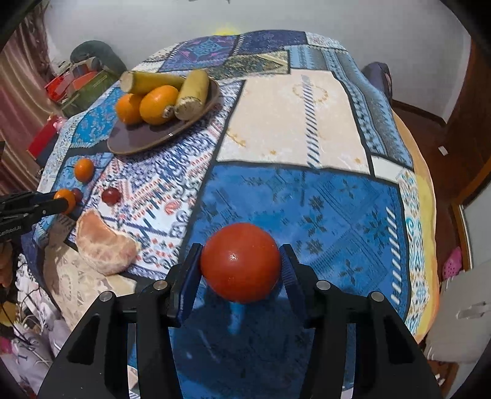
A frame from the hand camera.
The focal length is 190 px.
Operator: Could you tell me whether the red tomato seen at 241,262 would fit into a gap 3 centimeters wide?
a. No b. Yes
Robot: a. No
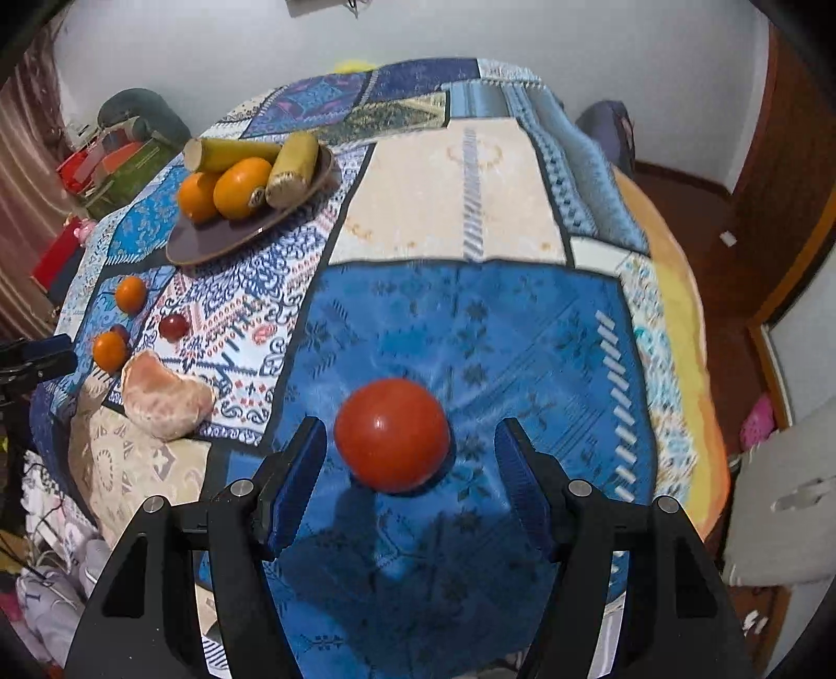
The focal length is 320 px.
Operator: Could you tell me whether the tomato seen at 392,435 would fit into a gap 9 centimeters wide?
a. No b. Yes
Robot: b. Yes
